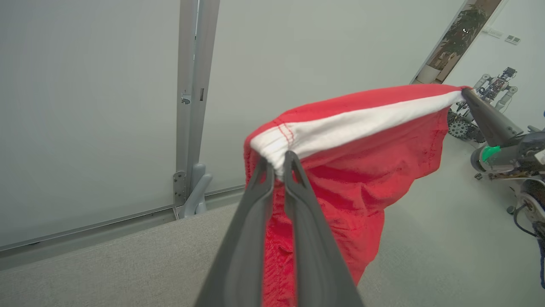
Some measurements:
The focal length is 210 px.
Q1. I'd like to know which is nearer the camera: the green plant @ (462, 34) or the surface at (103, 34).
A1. surface at (103, 34)

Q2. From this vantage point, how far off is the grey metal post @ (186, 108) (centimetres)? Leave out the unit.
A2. 51.4

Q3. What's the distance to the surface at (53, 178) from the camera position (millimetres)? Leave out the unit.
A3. 446

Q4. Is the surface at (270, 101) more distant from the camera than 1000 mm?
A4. no

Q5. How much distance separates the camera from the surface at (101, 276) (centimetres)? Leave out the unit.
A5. 28.6

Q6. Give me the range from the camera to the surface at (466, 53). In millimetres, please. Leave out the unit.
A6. 3279

